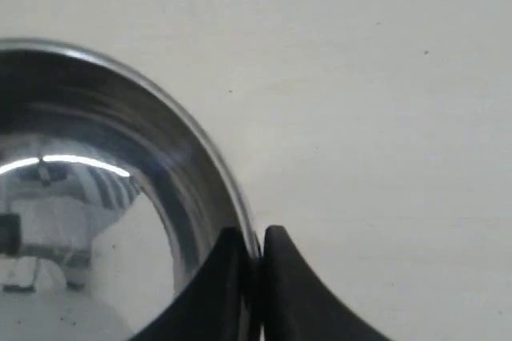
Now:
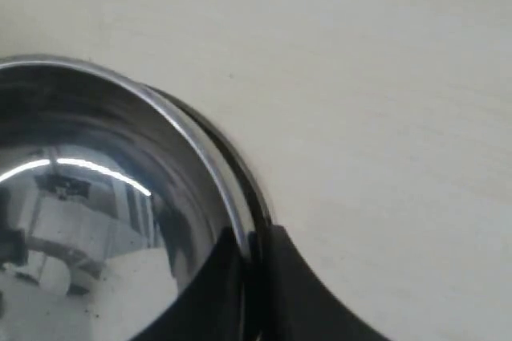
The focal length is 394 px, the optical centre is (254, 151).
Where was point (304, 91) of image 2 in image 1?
out of view
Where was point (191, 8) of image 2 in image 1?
out of view
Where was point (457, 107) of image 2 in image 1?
out of view
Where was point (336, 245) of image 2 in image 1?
out of view
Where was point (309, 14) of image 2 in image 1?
out of view
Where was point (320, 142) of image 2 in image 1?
out of view
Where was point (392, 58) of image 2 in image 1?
out of view
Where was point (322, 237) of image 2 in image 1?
out of view
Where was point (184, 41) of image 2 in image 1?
out of view
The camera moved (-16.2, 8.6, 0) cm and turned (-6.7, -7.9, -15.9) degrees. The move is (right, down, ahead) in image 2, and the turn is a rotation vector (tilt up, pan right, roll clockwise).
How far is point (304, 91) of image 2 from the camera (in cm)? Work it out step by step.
Match in image 1: out of view, so can't triangulate
Depth ≈ 18.9 cm
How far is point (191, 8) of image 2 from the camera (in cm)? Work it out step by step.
Match in image 1: out of view, so can't triangulate
Depth ≈ 20.1 cm
